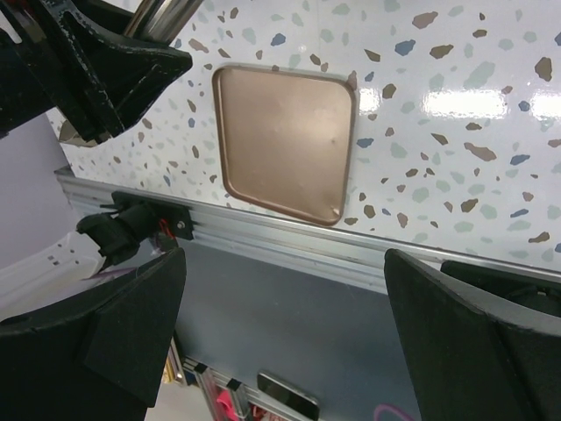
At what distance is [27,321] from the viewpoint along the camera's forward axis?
0.075m

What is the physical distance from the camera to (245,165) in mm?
484

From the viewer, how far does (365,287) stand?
19.28 inches

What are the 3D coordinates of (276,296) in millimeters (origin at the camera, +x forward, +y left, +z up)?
(599, 19, -140)

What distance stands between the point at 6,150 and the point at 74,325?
0.804 metres

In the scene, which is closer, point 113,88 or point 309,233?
point 113,88

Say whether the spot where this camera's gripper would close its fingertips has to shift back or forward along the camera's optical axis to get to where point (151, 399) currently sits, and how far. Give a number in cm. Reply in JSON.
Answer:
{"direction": "back", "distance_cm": 3.7}

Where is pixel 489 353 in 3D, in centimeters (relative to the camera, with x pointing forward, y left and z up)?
(7.3, -4.3, -2.9)

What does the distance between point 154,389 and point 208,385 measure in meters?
0.898

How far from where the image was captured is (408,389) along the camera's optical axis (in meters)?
0.552

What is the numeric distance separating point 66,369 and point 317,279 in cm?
47.1

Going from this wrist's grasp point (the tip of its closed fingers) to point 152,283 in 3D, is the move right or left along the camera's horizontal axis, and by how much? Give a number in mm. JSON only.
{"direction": "left", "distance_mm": 44}

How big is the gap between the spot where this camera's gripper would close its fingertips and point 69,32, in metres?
0.156

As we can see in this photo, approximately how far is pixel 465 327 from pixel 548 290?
1.207ft

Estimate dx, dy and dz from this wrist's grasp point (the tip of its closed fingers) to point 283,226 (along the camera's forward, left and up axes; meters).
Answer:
(0.359, 0.004, 0.002)

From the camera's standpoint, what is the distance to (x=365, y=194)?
418 millimetres

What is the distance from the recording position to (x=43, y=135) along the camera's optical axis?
72.7 centimetres

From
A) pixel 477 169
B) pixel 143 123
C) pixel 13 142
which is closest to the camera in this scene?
pixel 477 169

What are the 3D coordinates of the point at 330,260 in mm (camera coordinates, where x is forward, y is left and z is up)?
(497, -62, -65)

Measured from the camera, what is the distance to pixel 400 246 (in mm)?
430

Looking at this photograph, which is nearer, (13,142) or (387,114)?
(387,114)

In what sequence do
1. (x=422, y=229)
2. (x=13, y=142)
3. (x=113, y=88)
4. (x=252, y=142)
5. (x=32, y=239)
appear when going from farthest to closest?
(x=32, y=239)
(x=13, y=142)
(x=252, y=142)
(x=422, y=229)
(x=113, y=88)

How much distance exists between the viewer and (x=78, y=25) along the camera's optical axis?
0.176 metres

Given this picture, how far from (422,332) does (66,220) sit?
0.898 m

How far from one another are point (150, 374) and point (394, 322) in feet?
1.460

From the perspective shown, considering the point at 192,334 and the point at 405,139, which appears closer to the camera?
the point at 405,139

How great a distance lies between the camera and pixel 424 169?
0.368m
